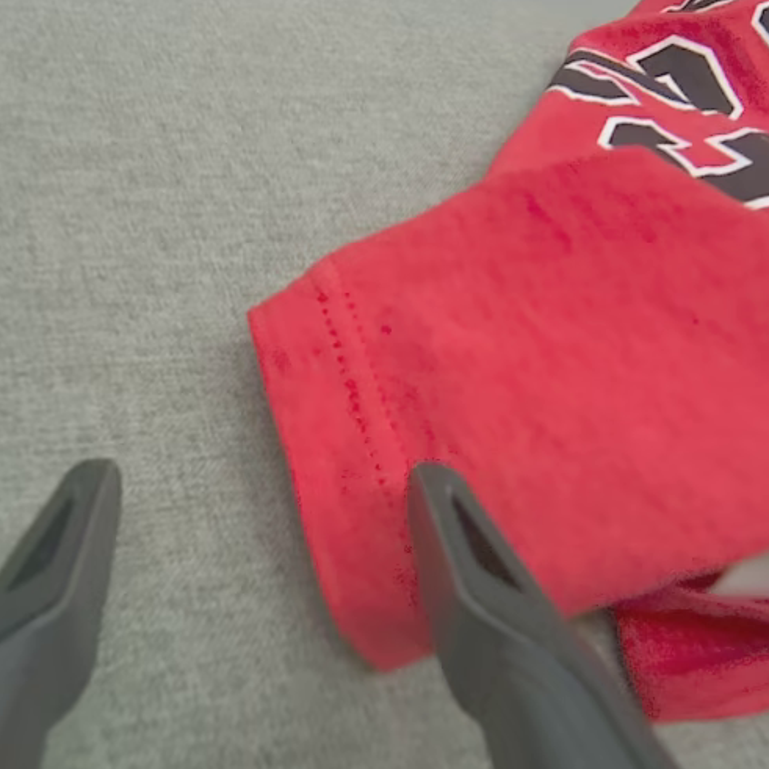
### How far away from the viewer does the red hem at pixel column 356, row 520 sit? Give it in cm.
around 11.4 centimeters

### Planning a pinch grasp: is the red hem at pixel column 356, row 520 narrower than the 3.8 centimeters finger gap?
yes

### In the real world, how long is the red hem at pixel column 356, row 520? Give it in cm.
around 6.5 centimeters

